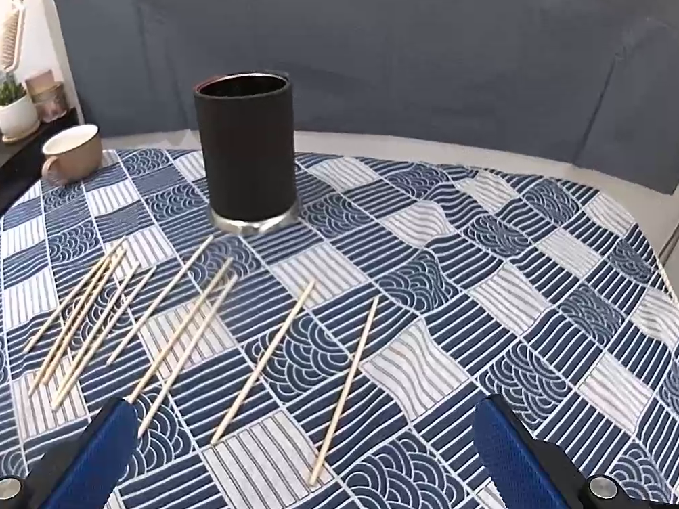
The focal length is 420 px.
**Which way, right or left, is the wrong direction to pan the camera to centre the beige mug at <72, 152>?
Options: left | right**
right

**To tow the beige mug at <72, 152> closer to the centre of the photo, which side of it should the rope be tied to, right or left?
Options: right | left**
right

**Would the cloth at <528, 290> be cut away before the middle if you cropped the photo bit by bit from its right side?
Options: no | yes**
yes

